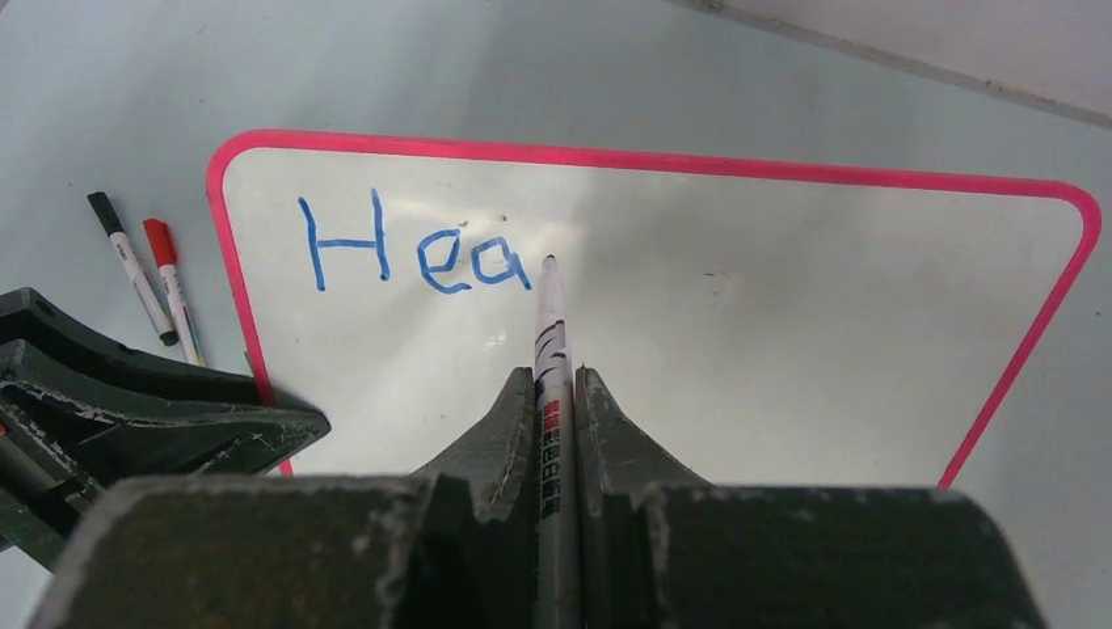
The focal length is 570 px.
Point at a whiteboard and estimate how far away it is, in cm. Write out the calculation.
Position in the image: (812, 304)
Endpoints: (235, 298), (1032, 347)
Size in pixels = sqrt((1032 - 235)**2 + (347 - 298)**2) = 799 px
Physical size ~ 35.0 cm
Depth = focal length * physical size / size in pixels = 570 * 35.0 / 799 = 25.0 cm
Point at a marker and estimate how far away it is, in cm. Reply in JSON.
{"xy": [99, 199], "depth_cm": 42.7}
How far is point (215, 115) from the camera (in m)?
0.466
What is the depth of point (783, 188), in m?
0.215
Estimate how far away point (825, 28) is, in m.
0.517
